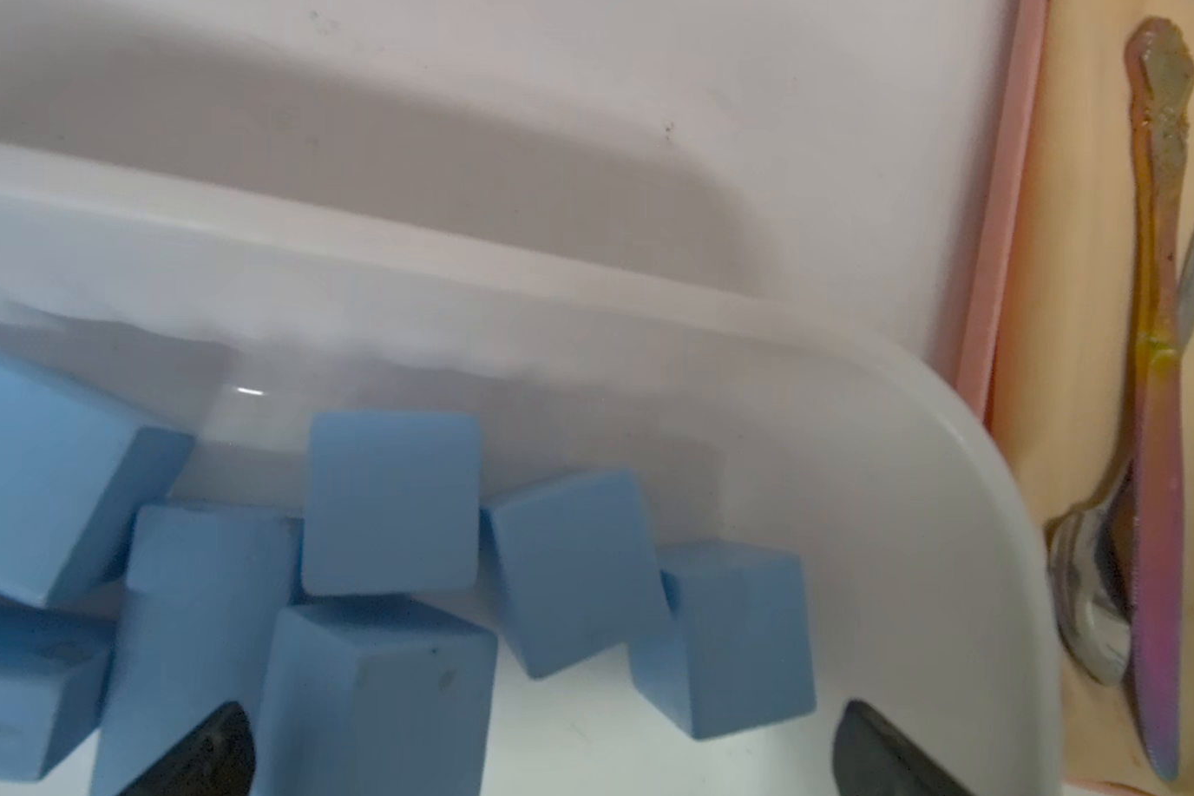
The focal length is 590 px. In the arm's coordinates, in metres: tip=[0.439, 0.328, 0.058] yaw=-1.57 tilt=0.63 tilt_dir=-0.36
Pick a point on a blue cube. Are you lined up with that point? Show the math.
Blue cube: at (390, 537)
Going straight down, the gripper lands at: (502, 659)
Offset right in the picture ≈ -0.026 m
Offset up in the picture ≈ 0.029 m
Picture right, in the arm's axes = (cos(yaw), sin(yaw)) = (cos(-1.57), sin(-1.57)) = (0.001, -1.000)
Picture up, in the arm's axes = (-sin(yaw), cos(yaw)) = (1.000, 0.001)
Move = offset right × picture right + offset up × picture up = -0.026 × (0.001, -1.000) + 0.029 × (1.000, 0.001) = (0.029, 0.026) m
New position = tip + move = (0.439, 0.328) + (0.029, 0.026) = (0.468, 0.354) m
Distance to move = √(0.029² + 0.026²) = 0.039 m
Lined up (within 0.02 m)? 0.039 ≥ 0.02, so no
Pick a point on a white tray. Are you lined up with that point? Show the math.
White tray: at (922, 555)
Going straight down, the gripper lands at: (502, 659)
Offset right in the picture ≈ 0.069 m
Offset up in the picture ≈ 0.026 m
Picture right, in the arm's axes = (cos(yaw), sin(yaw)) = (cos(-1.57), sin(-1.57)) = (0.001, -1.000)
Picture up, in the arm's axes = (-sin(yaw), cos(yaw)) = (1.000, 0.001)
Move = offset right × picture right + offset up × picture up = 0.069 × (0.001, -1.000) + 0.026 × (1.000, 0.001) = (0.026, -0.069) m
New position = tip + move = (0.439, 0.328) + (0.026, -0.069) = (0.465, 0.259) m
Distance to move = √(0.026² + (-0.069)²) = 0.074 m
Lined up (within 0.02 m)? 0.074 ≥ 0.02, so no
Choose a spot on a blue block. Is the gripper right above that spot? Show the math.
Blue block: at (3, 483)
Going straight down, the gripper lands at: (502, 659)
Offset right in the picture ≈ -0.084 m
Offset up in the picture ≈ 0.037 m
Picture right, in the arm's axes = (cos(yaw), sin(yaw)) = (cos(-1.57), sin(-1.57)) = (0.001, -1.000)
Picture up, in the arm's axes = (-sin(yaw), cos(yaw)) = (1.000, 0.001)
Move = offset right × picture right + offset up × picture up = -0.084 × (0.001, -1.000) + 0.037 × (1.000, 0.001) = (0.037, 0.084) m
New position = tip + move = (0.439, 0.328) + (0.037, 0.084) = (0.476, 0.412) m
Distance to move = √(0.037² + 0.084²) = 0.092 m
Lined up (within 0.02 m)? 0.092 ≥ 0.02, so no
